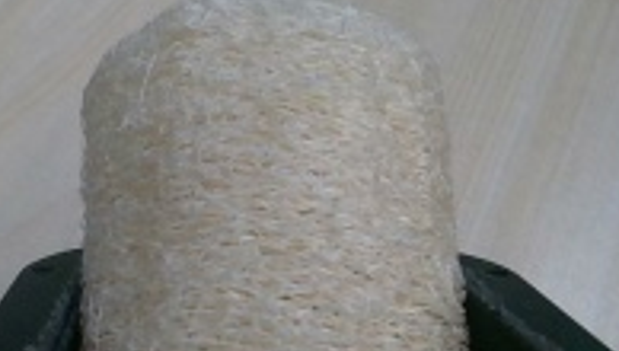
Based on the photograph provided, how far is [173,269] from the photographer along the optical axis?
0.200ft

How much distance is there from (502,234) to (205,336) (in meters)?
0.143

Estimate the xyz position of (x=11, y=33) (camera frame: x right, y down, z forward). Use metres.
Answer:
(-0.086, -0.041, 0.196)

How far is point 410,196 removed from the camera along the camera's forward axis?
7.0cm

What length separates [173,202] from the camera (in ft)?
0.206

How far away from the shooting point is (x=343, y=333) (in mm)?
61

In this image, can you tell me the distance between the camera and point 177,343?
0.059 metres

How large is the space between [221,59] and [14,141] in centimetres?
13.1

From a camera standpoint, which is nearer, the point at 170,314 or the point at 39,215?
the point at 170,314

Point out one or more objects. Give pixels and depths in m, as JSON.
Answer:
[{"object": "loofah sponge", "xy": [275, 339], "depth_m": 0.059}]

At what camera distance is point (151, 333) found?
0.060m

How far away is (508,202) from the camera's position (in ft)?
0.638

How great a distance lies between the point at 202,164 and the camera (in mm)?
63

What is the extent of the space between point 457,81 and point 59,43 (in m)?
0.116

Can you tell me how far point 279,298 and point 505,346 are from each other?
0.027 meters

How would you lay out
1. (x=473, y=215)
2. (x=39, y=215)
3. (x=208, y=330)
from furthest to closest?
1. (x=473, y=215)
2. (x=39, y=215)
3. (x=208, y=330)

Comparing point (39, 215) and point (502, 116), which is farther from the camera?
point (502, 116)

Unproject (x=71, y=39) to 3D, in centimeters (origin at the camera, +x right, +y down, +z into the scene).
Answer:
(-6.9, -3.9, 19.8)
